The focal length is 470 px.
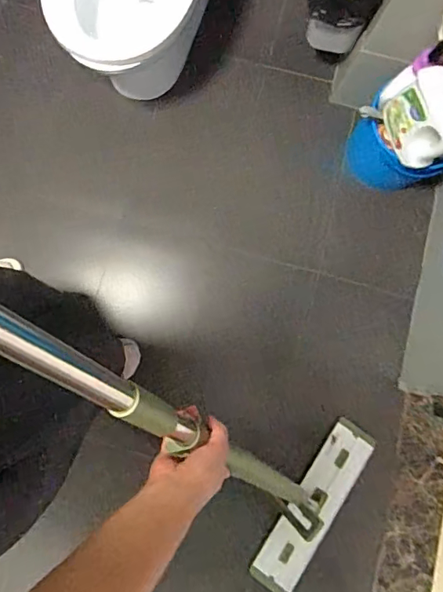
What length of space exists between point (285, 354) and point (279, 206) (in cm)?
45.9

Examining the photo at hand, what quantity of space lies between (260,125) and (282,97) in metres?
0.110

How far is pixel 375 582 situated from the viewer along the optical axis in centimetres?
131.1

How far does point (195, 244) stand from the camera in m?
1.526

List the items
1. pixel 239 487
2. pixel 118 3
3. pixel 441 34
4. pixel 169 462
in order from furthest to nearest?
pixel 239 487 → pixel 118 3 → pixel 441 34 → pixel 169 462

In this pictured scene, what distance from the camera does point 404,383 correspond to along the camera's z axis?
1380mm

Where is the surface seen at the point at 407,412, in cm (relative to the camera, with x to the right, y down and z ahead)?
(49.0, 29.1, 137.7)

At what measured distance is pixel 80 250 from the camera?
1536 mm

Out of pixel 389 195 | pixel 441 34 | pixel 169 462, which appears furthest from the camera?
pixel 389 195

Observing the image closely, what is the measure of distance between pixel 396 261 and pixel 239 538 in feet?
2.825

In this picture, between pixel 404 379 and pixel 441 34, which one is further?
pixel 404 379

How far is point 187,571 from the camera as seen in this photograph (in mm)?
1318

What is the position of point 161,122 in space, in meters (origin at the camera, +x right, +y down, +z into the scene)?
(-0.204, -0.591, 1.499)

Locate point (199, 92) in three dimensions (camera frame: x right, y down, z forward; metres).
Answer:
(-0.077, -0.689, 1.484)

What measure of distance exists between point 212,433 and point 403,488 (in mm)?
977

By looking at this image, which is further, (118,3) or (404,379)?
(404,379)

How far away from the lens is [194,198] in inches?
60.43

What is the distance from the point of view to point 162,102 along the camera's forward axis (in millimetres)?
1481

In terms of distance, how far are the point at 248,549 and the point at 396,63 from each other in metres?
1.341

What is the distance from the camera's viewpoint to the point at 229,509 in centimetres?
131.5

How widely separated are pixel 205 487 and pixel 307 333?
1.032 m

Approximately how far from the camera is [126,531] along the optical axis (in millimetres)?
439

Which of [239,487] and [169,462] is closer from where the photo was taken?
[169,462]
